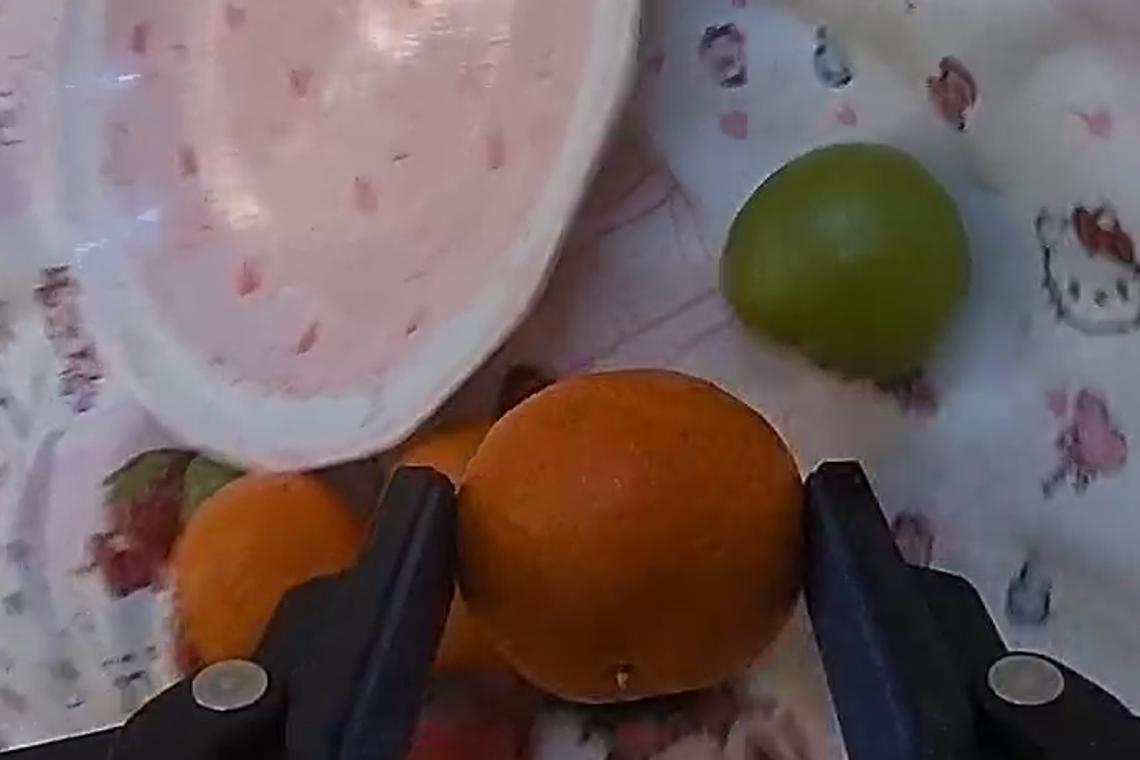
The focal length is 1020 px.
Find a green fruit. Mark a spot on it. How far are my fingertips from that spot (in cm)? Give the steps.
Where the fingertips would meet: at (635, 514), depth ≈ 12.9 cm
Green fruit: at (847, 261), depth ≈ 12.6 cm
Forward = object depth − fingertip depth = 12.6 − 12.9 = -0.3 cm
Right of the fingertips ≈ 2.7 cm
Down from the fingertips ≈ -3.3 cm
Distance = √(forward² + right² + down²) = √((-0.3)² + 2.7² + (-3.3)²) = 4.3 cm
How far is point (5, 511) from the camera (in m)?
0.282
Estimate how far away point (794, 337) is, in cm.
13.3
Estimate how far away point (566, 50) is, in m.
0.181
